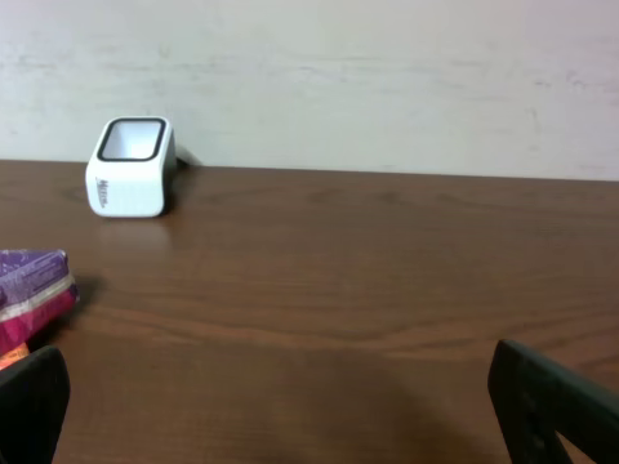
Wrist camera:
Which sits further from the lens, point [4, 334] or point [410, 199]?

point [410, 199]

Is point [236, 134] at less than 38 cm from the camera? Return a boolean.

false

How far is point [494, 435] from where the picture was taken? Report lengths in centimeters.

26.1 cm

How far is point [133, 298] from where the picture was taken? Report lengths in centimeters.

35.1 cm

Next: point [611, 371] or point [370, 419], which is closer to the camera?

point [370, 419]

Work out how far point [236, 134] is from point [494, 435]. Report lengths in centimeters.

45.9 cm

